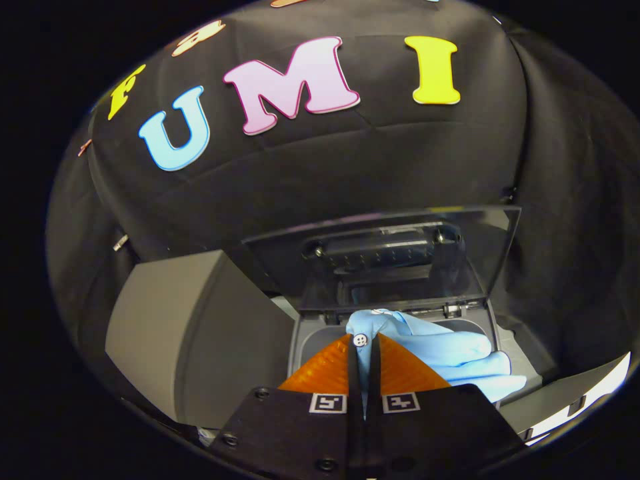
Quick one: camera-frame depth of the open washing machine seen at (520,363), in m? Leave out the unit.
0.507
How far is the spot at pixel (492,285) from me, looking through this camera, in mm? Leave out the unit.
266
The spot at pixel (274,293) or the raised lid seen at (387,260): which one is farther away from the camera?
spot at pixel (274,293)
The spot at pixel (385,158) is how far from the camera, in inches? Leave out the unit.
23.8
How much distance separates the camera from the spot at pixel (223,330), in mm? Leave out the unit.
248
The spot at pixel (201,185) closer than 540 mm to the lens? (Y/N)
N
